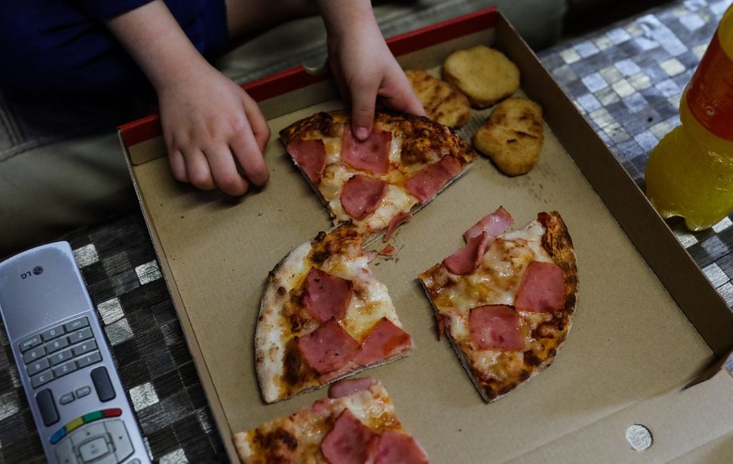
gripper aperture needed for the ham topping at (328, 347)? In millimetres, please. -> 36 mm
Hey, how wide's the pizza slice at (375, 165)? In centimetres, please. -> 11.9 cm
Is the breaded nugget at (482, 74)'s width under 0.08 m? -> yes
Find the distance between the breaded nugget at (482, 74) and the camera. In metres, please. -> 0.674 m
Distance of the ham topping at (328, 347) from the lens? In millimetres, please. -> 558 mm
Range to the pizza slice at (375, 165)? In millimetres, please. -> 628 mm
